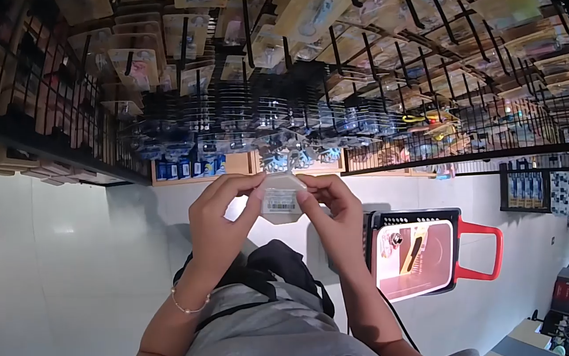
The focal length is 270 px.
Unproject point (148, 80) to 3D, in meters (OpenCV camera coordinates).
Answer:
(-0.219, -0.166, 0.386)

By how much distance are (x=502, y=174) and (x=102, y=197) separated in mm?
3166

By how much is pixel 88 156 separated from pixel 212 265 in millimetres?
366

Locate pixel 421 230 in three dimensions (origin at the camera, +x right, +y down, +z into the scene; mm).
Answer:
(640, 225, 1132)

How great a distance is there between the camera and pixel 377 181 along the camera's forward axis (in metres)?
1.570

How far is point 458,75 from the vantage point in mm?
554

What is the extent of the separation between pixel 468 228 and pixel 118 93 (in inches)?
51.59

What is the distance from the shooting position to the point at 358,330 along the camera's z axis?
34.2 centimetres

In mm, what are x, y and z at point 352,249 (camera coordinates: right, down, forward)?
(78, 80, 295)

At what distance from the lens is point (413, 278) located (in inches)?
45.01

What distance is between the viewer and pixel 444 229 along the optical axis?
1.069 metres

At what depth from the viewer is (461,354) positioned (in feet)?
0.695

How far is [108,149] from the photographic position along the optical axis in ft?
1.844

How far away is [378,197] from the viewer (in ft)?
5.361

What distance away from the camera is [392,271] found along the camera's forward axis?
1185 millimetres

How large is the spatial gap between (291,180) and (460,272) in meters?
1.133
